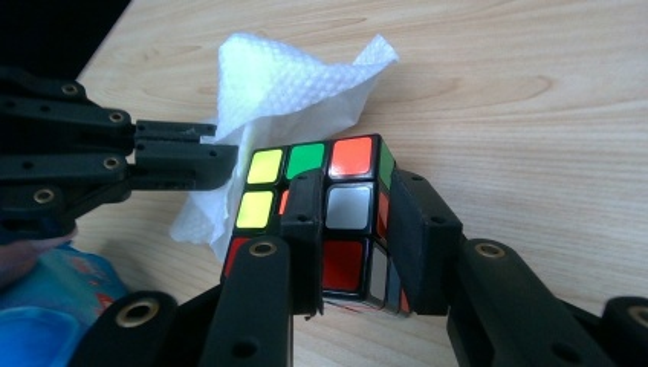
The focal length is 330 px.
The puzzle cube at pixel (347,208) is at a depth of 9.3 centimeters.
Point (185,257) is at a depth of 21.0 centimeters.
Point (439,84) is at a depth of 18.2 centimeters.
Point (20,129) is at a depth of 12.4 centimeters.
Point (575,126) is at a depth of 14.2 centimeters.
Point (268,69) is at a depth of 13.0 centimeters.
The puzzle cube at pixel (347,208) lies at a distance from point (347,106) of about 8.2 centimeters.
